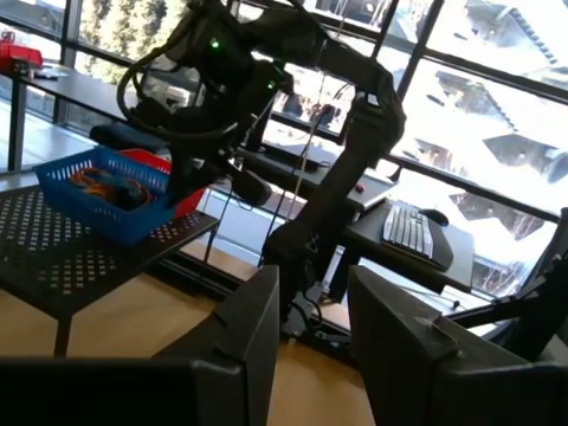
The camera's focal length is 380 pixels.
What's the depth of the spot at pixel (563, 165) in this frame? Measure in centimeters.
Depth: 285.1 centimeters.
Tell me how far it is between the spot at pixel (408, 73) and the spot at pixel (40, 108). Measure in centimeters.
It comes to 343.9 centimeters.
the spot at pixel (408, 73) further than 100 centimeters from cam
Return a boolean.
True
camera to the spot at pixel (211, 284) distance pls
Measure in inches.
That's 28.1 inches.
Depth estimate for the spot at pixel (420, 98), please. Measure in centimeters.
The depth is 301.1 centimeters.
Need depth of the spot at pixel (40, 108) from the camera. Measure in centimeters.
Approximately 370.5 centimeters.
